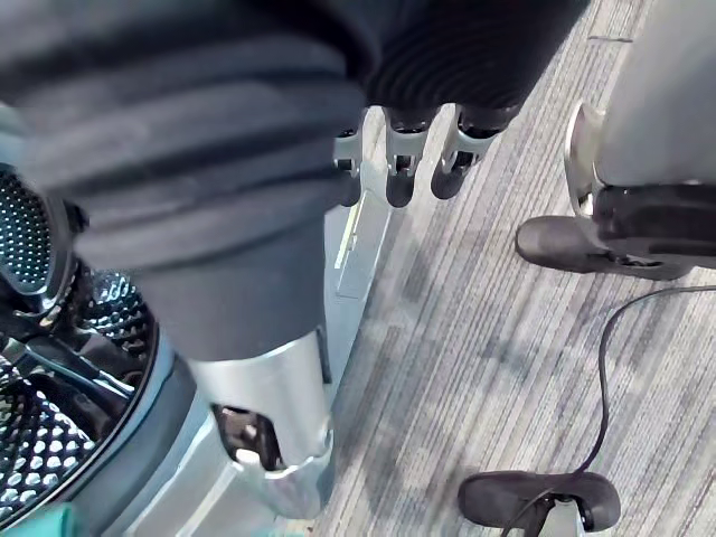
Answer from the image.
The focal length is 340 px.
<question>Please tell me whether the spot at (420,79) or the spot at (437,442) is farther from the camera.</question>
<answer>the spot at (437,442)</answer>
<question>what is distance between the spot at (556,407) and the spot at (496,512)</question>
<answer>6.2 in</answer>
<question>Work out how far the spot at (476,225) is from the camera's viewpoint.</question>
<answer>19.8 in</answer>
